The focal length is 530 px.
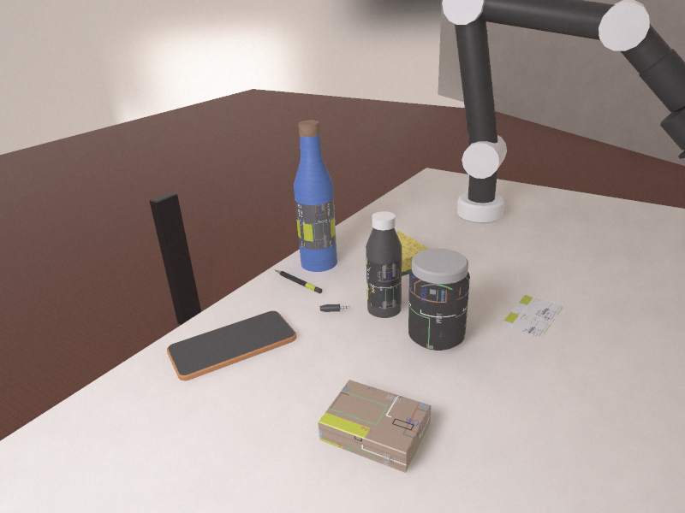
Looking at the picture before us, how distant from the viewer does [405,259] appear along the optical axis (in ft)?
2.639

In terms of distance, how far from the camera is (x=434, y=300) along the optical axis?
612mm

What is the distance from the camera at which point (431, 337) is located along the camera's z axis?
0.637 metres

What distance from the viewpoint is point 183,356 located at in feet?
2.136

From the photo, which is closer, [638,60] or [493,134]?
[638,60]

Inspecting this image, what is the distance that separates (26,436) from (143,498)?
0.565ft

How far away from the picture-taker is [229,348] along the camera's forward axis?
0.661 meters

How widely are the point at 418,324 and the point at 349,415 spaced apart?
163mm

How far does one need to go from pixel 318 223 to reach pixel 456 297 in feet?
0.892

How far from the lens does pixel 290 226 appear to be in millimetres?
2856

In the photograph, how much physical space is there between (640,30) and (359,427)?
2.222 feet

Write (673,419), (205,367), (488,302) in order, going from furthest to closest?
(488,302) > (205,367) > (673,419)

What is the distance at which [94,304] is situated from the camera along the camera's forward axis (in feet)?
7.315

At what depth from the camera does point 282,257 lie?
253.3 cm

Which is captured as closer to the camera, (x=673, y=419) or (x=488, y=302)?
(x=673, y=419)

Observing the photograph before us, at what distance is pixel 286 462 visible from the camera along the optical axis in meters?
0.510

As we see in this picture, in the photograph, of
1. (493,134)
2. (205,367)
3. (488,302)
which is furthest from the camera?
(493,134)

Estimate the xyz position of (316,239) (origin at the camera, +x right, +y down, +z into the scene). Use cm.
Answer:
(-4.0, -2.6, 81.4)

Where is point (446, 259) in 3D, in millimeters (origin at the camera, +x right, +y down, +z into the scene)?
(124, 4, 627)

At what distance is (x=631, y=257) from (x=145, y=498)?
76.3 centimetres

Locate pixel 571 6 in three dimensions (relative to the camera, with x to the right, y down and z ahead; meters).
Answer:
(0.341, -0.373, 0.783)

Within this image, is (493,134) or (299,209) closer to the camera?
(299,209)

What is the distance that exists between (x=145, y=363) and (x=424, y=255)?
371 millimetres
